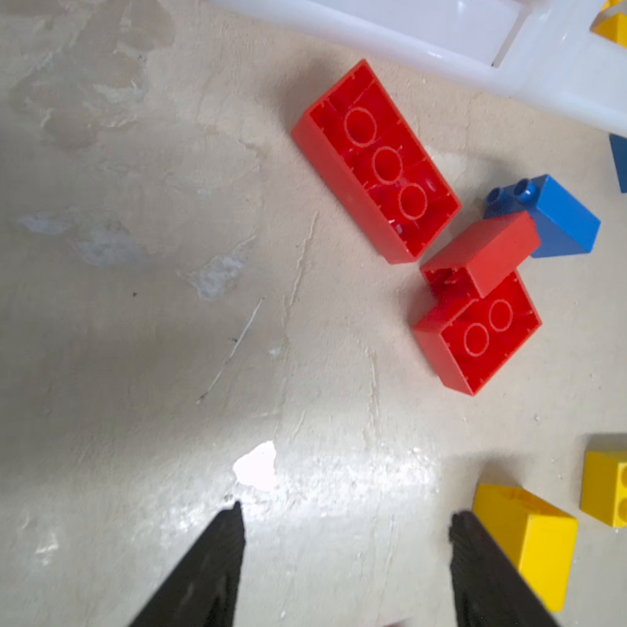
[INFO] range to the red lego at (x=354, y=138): 15 centimetres
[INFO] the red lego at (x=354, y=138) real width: 4 centimetres
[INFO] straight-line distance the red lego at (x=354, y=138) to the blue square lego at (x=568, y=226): 10 centimetres
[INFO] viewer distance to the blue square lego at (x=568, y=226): 18 centimetres
